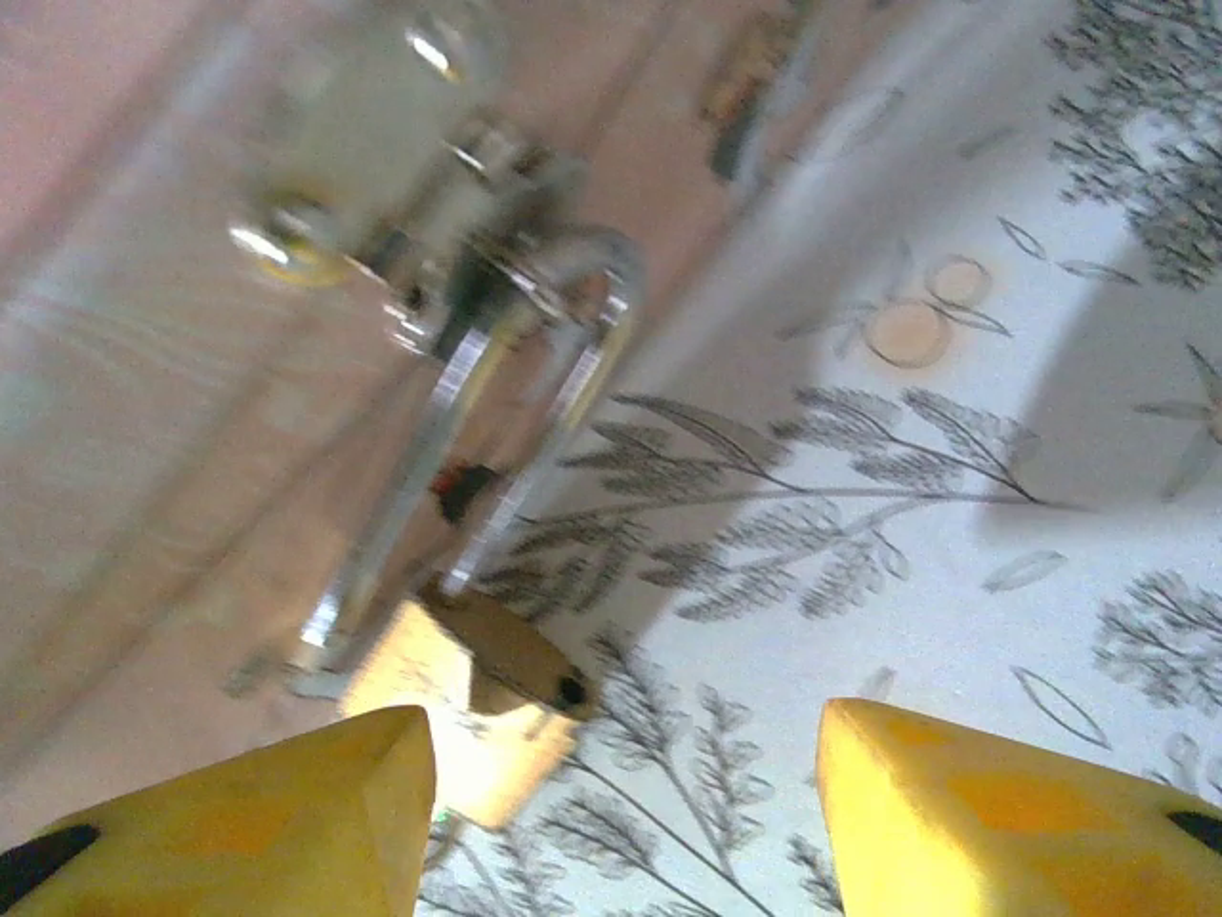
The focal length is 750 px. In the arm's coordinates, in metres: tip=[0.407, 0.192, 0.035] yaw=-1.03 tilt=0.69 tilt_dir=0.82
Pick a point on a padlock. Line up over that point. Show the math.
Padlock: pixel (470, 698)
Going straight down, the gripper lands at: (652, 722)
Offset right in the picture ≈ -0.023 m
Offset up in the picture ≈ 0.004 m
Picture right, in the arm's axes = (cos(yaw), sin(yaw)) = (cos(-1.03), sin(-1.03)) = (0.515, -0.857)
Picture up, in the arm's axes = (-sin(yaw), cos(yaw)) = (0.857, 0.515)
Move = offset right × picture right + offset up × picture up = -0.023 × (0.515, -0.857) + 0.004 × (0.857, 0.515) = (-0.008, 0.022) m
Target = tip + move = (0.407, 0.192) + (-0.008, 0.022) = (0.399, 0.214) m
Distance to move = √((-0.008)² + 0.022²) = 0.023 m
Lined up before moving (within 0.02 m)? 0.023 ≥ 0.02, so no
